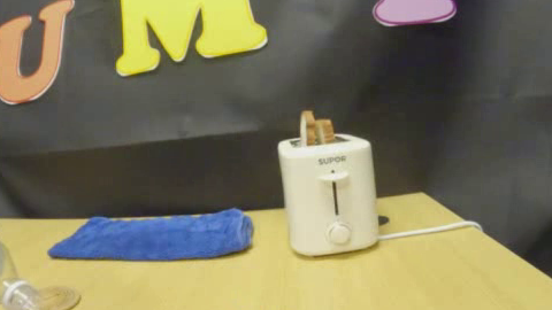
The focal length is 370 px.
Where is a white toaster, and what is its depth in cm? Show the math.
Position in the image: (329, 181)
Endpoints: (284, 199), (374, 189)
Span in the image = sqrt((374 - 284)**2 + (199 - 189)**2) = 91 px
True span ~ 12.0 cm
Depth = focal length * true span / span in the image = 370 * 12.0 / 91 = 48.8 cm
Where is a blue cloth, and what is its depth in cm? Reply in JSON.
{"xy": [185, 237], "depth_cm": 57.3}
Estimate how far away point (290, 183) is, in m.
0.482
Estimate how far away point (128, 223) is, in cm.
65.8
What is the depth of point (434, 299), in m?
0.307
